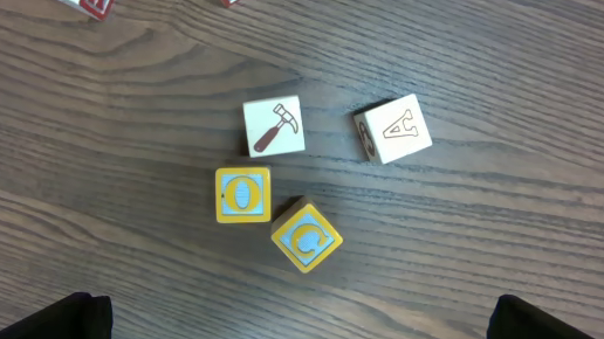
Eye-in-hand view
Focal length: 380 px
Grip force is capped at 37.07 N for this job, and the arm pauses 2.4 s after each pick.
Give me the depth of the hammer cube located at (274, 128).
~20.4 centimeters.
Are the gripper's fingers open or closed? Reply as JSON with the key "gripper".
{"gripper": "open"}
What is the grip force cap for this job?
37.07 N
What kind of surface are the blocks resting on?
A brownish-grey wood-grain surface
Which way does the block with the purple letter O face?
The O is yellow, not purple; it faces up.
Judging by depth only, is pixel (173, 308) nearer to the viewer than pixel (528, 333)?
No.
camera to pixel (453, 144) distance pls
~24.0 centimeters.
